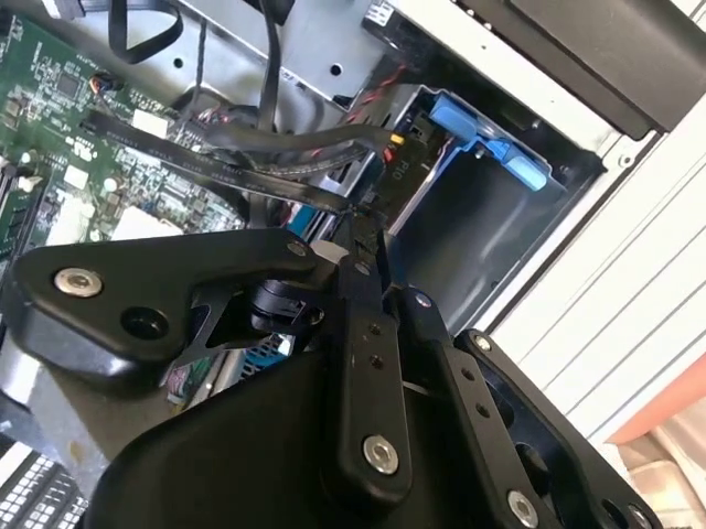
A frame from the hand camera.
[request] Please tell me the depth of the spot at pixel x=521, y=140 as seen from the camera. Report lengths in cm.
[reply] ~15.8 cm.
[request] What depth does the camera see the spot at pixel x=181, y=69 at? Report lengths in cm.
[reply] ~27.6 cm.
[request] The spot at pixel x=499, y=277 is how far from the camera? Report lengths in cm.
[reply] ~17.8 cm.
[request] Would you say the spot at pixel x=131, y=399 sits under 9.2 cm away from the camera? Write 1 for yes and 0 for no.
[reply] 1
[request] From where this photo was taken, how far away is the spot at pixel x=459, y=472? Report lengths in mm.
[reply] ~73 mm.
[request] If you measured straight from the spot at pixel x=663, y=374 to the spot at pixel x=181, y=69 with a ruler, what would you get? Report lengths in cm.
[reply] ~46.4 cm.
